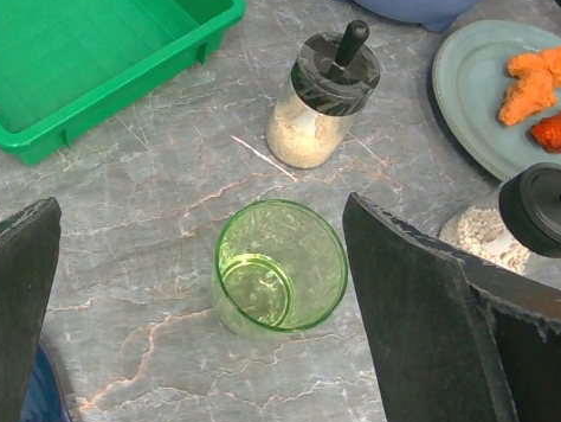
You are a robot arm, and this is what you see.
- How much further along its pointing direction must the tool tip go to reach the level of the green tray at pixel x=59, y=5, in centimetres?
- approx. 34.8 centimetres
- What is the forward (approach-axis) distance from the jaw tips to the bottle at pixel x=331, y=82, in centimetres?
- approx. 18.6 centimetres
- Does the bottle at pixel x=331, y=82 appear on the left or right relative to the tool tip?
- right
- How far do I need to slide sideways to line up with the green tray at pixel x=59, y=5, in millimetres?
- 144 millimetres left
